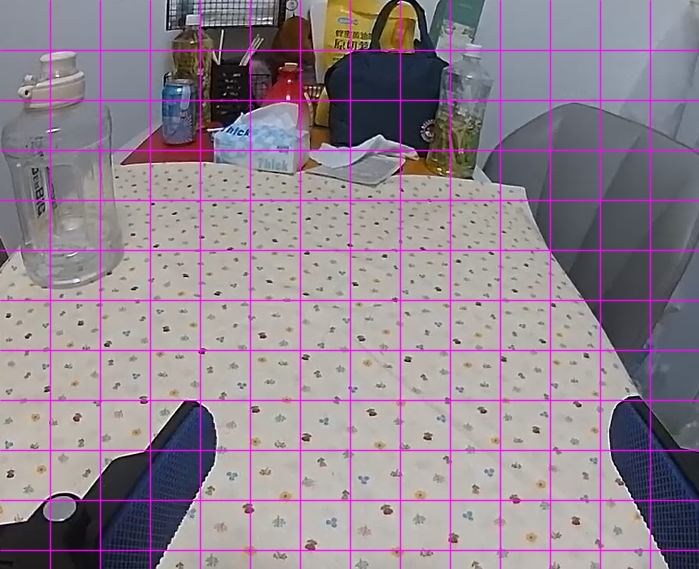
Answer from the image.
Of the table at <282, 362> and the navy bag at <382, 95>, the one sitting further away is the navy bag.
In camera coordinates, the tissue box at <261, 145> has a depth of 738 millimeters.
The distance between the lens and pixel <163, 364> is 395 millimeters.
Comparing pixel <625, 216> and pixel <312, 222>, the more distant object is pixel <625, 216>.
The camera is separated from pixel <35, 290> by 457 millimeters.
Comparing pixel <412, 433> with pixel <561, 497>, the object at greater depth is pixel <412, 433>.
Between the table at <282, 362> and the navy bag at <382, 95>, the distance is 596 millimeters.
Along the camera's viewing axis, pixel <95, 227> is 472 millimeters out.
